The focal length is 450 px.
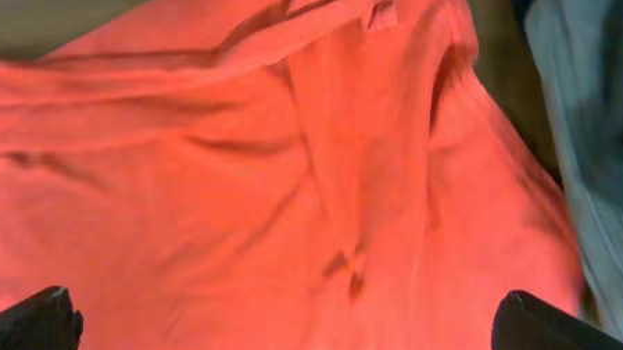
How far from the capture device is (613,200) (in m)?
0.220

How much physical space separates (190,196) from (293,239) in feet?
0.294

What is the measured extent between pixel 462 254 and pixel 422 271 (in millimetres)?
29

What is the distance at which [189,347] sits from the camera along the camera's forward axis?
35.8 cm

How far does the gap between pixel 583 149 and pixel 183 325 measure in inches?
11.80

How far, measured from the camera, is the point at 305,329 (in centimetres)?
33.5

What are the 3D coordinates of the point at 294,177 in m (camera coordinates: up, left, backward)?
(-0.001, 0.013, -0.333)

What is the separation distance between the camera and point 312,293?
333 millimetres

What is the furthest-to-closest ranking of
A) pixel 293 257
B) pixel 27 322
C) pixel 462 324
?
pixel 293 257
pixel 462 324
pixel 27 322

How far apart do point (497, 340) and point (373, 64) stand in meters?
0.243

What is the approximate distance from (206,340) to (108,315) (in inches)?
3.59

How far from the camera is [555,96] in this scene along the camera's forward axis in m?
0.235

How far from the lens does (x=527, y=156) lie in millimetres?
296

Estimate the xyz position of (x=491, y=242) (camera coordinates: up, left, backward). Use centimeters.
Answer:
(-4.3, -11.7, -30.3)

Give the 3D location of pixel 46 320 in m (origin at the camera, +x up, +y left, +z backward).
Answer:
(-0.027, 0.050, -0.083)

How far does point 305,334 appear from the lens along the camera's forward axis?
33.5cm

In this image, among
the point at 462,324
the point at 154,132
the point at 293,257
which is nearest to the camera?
the point at 462,324

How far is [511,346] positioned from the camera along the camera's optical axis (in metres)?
0.094

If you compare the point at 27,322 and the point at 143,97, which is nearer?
the point at 27,322

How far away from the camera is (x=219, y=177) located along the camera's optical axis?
0.347m

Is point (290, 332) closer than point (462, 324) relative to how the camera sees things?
No

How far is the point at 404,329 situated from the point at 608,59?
0.672 ft

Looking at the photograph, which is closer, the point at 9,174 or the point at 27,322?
the point at 27,322
